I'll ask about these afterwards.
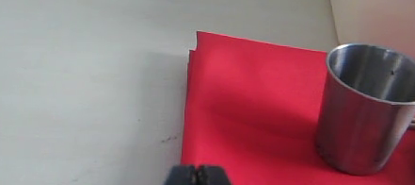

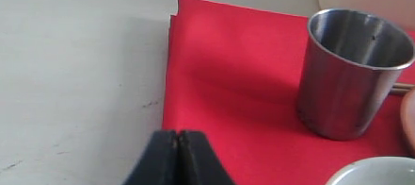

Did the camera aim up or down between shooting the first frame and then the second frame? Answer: Down.
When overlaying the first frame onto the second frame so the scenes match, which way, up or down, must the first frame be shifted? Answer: Up.
